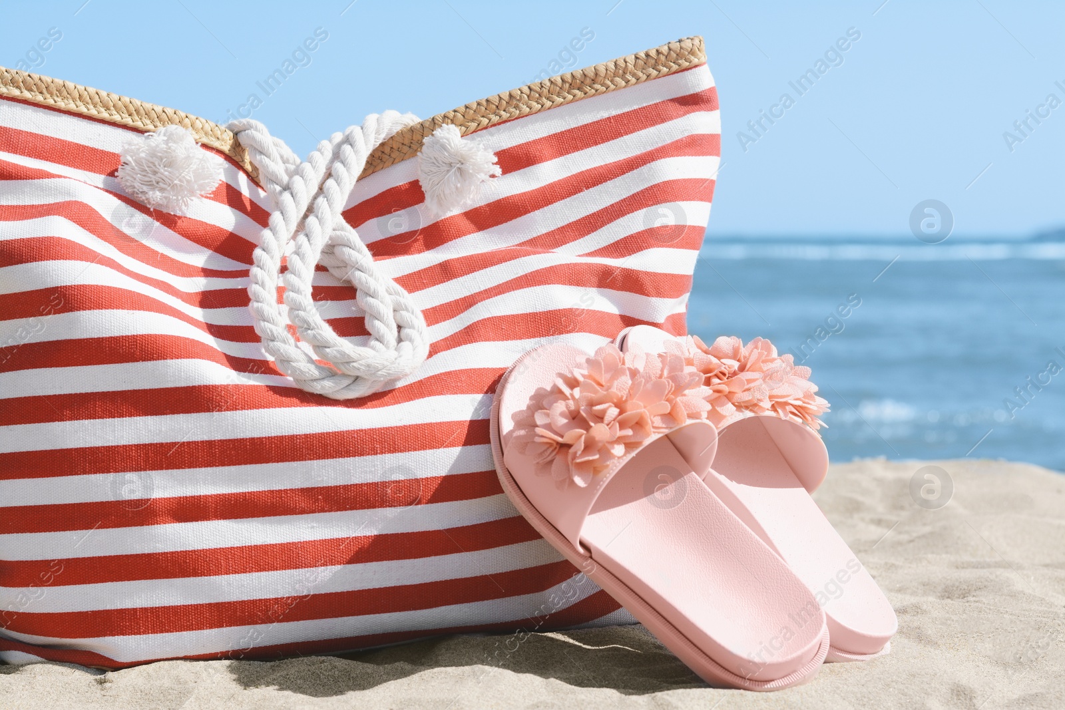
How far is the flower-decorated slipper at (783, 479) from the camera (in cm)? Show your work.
Opposite edges: (735, 338), (842, 662)
Real span parallel to the image plane ≈ 20.9 cm
Span in pixels = √((842 - 735)² + (662 - 338)²) = 341 px
Focal length ≈ 2190 px
Distance from the camera = focal length · real span / span in pixels = 2190 · 20.9 / 341 = 134.2 cm
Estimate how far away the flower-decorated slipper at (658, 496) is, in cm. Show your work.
Opposite edges: (504, 377), (806, 681)
Real span parallel to the image plane ≈ 24.9 cm
Span in pixels = √((806 - 504)² + (681 - 377)²) = 429 px
Distance from the camera = focal length · real span / span in pixels = 2190 · 24.9 / 429 = 127.1 cm
